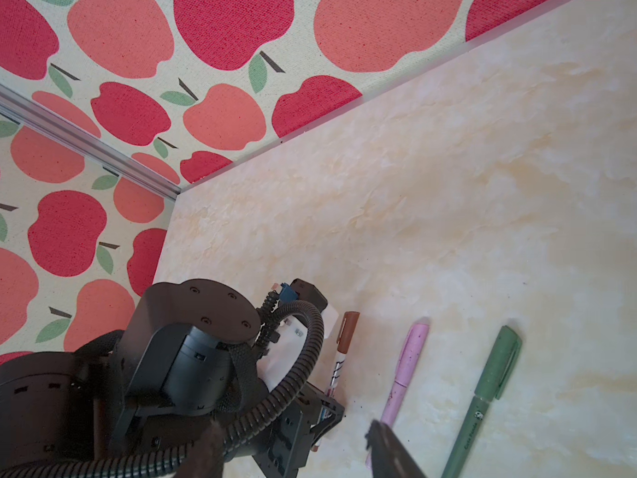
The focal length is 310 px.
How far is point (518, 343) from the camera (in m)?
0.247
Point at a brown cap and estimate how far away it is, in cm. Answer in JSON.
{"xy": [350, 318], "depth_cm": 35.2}
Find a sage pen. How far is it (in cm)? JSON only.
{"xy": [507, 344], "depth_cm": 24.7}
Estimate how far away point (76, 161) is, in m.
0.728
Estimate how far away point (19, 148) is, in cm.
65.3
